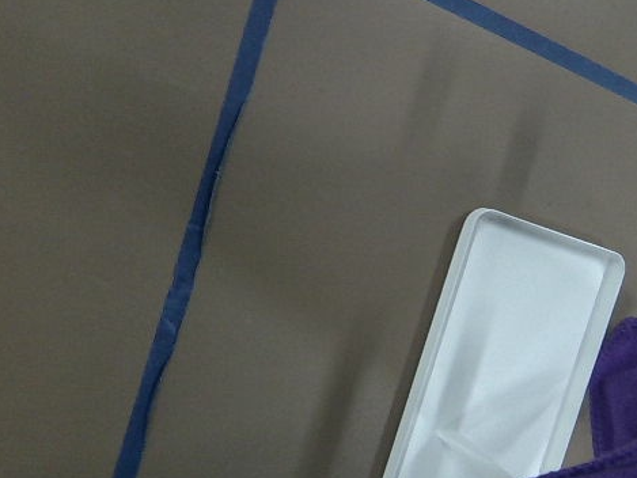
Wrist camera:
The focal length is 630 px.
(1) Estimate depth: pixel <38, 80>.
Solution: ~25.2 centimeters.
(2) What's the range from the camera to pixel <50, 304>?
Solution: ~26.7 centimeters.
(3) Which object, pixel <12, 454> or pixel <421, 325>, has more distance to the camera?
Solution: Pixel <421, 325>.
(4) Distance, pixel <11, 348> to pixel <50, 304>?
Solution: ~2.3 centimeters.
(5) distance from camera to pixel <7, 140>?
Solution: ~25.3 centimeters.
(6) What distance is pixel <215, 440> from the camera at?
Solution: ~29.9 centimeters.
